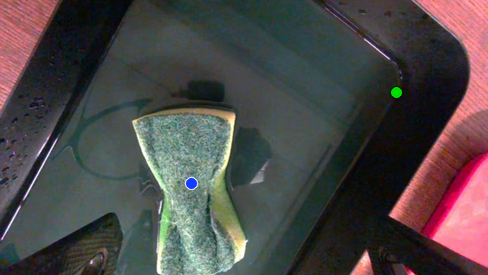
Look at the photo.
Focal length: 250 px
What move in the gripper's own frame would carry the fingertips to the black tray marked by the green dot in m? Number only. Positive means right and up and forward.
0.107, 0.026, 0.097
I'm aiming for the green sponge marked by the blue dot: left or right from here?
left
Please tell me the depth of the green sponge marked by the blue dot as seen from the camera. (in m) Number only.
0.128
